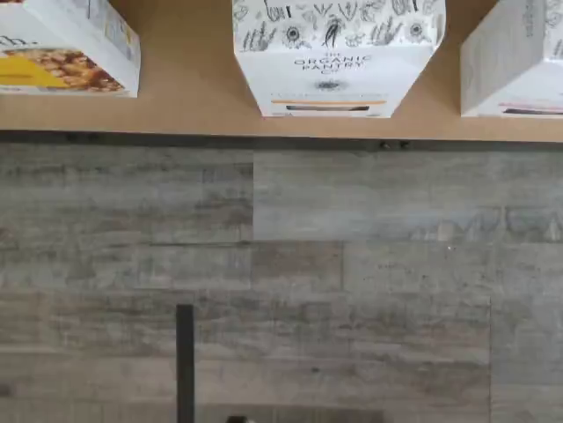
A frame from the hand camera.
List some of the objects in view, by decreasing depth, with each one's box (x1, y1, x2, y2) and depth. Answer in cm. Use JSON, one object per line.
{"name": "white cardboard box", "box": [0, 0, 141, 97], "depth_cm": 36.1}
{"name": "white cardboard box", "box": [461, 0, 563, 117], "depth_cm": 35.9}
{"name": "white cardboard box", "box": [233, 0, 446, 117], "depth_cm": 32.5}

